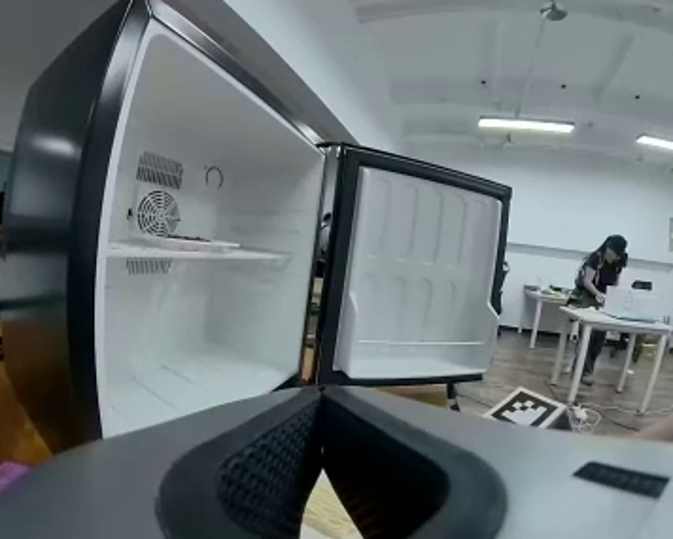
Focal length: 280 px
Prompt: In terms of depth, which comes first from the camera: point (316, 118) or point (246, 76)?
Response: Point (246, 76).

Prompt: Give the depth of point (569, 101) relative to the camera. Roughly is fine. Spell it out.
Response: Two hundred ninety-seven centimetres.

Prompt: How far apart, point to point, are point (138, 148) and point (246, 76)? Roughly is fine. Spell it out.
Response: Twenty-two centimetres.

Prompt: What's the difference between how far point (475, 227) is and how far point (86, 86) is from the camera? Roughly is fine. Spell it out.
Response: Forty-three centimetres.

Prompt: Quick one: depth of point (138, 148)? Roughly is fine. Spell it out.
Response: Thirty-six centimetres.

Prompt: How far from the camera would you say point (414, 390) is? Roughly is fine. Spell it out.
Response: Sixty-one centimetres.

